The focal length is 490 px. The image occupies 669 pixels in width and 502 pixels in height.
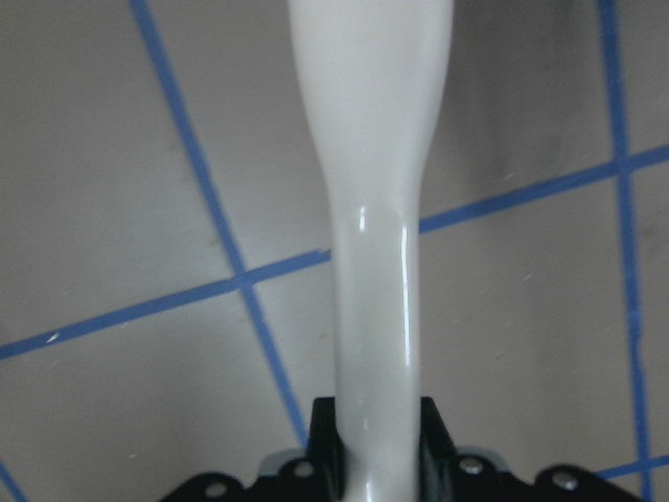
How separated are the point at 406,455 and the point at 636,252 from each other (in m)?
0.26

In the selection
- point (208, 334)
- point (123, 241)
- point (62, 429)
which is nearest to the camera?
point (123, 241)

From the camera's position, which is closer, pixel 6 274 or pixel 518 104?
pixel 518 104

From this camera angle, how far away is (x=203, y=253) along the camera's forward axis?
314 millimetres

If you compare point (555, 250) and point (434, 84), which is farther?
point (555, 250)

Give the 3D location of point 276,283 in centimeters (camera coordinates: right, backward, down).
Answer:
(-3.9, -32.2, 2.1)

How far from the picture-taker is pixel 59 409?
0.36 meters

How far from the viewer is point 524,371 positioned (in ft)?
1.13

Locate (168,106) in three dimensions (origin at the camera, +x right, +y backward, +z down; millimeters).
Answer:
(-97, -281, -85)

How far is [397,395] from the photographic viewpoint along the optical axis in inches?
4.97

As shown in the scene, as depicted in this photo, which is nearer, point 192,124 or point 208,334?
point 192,124

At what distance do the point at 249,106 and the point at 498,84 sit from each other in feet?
0.47

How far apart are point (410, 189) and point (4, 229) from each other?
0.969 feet

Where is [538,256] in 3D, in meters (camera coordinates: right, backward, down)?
(0.132, -0.314, 0.003)

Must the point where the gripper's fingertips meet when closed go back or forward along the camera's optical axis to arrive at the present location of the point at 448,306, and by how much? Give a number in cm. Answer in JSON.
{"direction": "forward", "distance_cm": 16.7}

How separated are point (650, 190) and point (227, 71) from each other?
26.5cm

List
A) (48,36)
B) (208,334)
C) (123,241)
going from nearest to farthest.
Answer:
(48,36), (123,241), (208,334)

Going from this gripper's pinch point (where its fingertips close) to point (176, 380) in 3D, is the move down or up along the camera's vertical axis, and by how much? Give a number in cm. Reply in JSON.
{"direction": "down", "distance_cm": 3.4}

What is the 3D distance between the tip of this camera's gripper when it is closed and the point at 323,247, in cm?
16.5

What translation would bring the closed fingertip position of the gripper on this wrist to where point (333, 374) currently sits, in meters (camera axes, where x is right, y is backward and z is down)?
(-0.014, -0.187, 0.030)

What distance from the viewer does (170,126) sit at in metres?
0.28

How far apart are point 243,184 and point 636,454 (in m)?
0.36

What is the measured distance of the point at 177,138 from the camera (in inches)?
11.34

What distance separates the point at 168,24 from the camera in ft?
0.87

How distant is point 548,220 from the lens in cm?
30.5

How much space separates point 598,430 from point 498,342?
0.375 ft

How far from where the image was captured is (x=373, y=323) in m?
0.12
